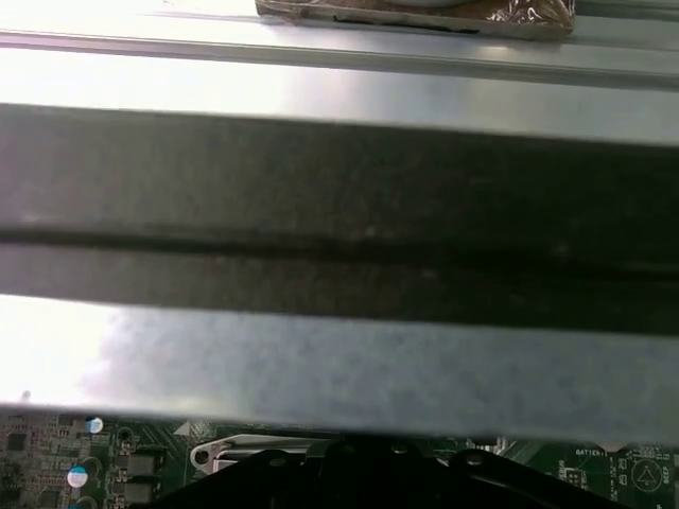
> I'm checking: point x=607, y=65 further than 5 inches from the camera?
yes
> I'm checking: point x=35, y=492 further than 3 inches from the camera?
yes
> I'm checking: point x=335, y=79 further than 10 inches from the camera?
no
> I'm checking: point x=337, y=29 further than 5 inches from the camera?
yes
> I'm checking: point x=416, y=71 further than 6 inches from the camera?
yes
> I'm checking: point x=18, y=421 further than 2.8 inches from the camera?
yes
